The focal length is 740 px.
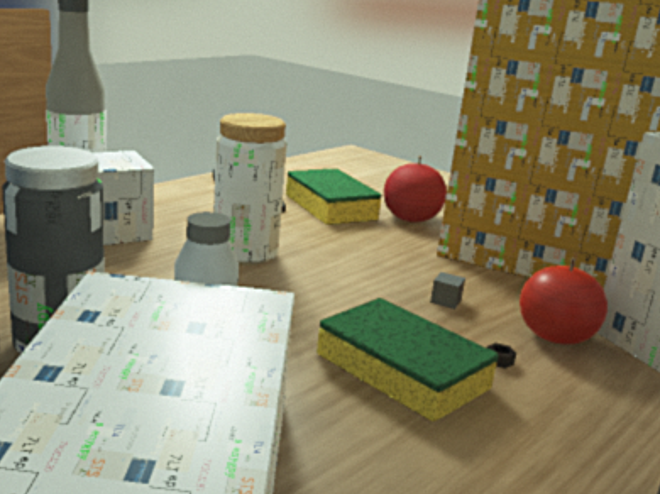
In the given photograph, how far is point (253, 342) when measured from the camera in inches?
15.74

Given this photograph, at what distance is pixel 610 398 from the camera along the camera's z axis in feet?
1.806

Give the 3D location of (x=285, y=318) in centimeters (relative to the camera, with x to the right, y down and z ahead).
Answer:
(-2.7, 4.2, 43.0)

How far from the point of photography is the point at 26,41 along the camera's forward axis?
1.689 metres

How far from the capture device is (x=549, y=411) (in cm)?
52.4

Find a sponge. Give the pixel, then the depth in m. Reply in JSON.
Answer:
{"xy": [407, 357], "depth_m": 0.512}

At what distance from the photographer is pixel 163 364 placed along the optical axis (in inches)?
14.52

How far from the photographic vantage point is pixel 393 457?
456 mm

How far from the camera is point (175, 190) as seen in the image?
89.4 cm

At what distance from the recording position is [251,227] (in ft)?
2.243

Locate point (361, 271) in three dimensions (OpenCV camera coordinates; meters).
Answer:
(0.029, 0.024, 0.718)

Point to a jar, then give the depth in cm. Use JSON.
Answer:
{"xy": [251, 183], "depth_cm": 66.7}
